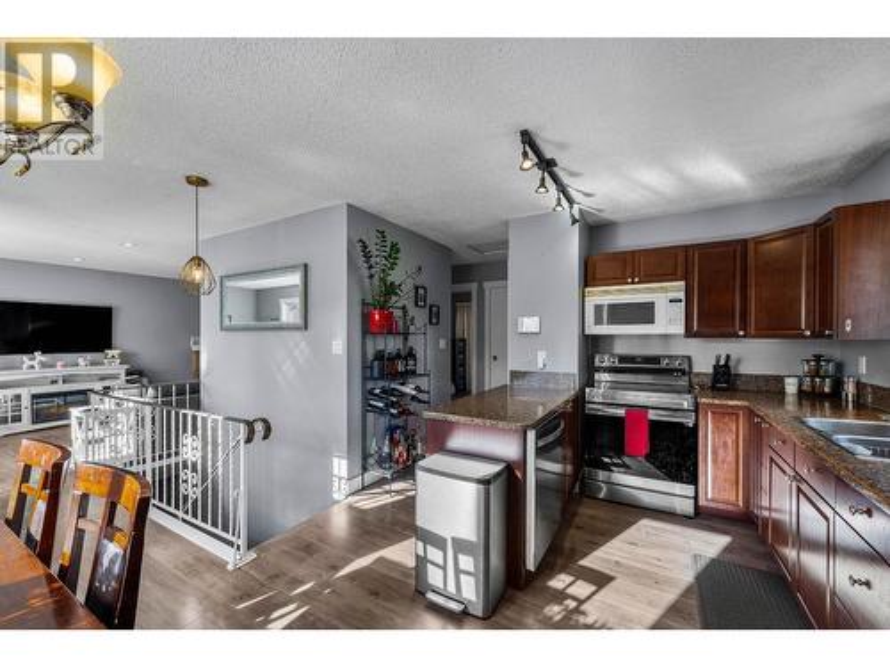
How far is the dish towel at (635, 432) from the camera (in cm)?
280.3
